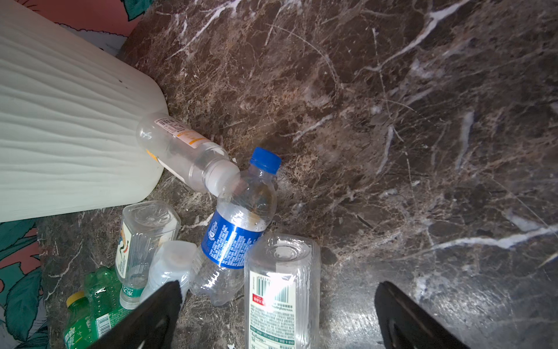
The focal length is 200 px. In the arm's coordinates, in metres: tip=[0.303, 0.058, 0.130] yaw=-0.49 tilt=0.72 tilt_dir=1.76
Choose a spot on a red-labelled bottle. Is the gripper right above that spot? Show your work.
Red-labelled bottle: at (282, 296)
Going straight down, the gripper lands at: (330, 241)
Offset right in the picture: about -0.019 m
Offset up in the picture: about -0.025 m
Picture right, in the arm's axes = (cos(yaw), sin(yaw)) = (cos(-0.49), sin(-0.49)) = (0.882, -0.471)
Picture up, in the arm's axes = (-sin(yaw), cos(yaw)) = (0.471, 0.882)
Move = offset right * picture right + offset up * picture up = -0.019 * (0.882, -0.471) + (-0.025) * (0.471, 0.882) = (-0.029, -0.013) m
New position = tip + move = (0.303, 0.058) + (-0.029, -0.013) = (0.274, 0.045) m
Distance to move = sqrt((-0.029)^2 + (-0.013)^2) = 0.032 m
Lined up (within 0.02 m)? 0.032 >= 0.02, so no
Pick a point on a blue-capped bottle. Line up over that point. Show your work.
Blue-capped bottle: at (238, 217)
Going straight down, the gripper lands at: (330, 241)
Offset right in the picture: about -0.073 m
Offset up in the picture: about 0.024 m
Picture right, in the arm's axes = (cos(yaw), sin(yaw)) = (cos(-0.49), sin(-0.49)) = (0.882, -0.471)
Picture up, in the arm's axes = (-sin(yaw), cos(yaw)) = (0.471, 0.882)
Move = offset right * picture right + offset up * picture up = -0.073 * (0.882, -0.471) + 0.024 * (0.471, 0.882) = (-0.053, 0.056) m
New position = tip + move = (0.303, 0.058) + (-0.053, 0.056) = (0.250, 0.114) m
Distance to move = sqrt((-0.053)^2 + 0.056^2) = 0.077 m
Lined up to begin with (within 0.02 m)? 0.077 >= 0.02, so no
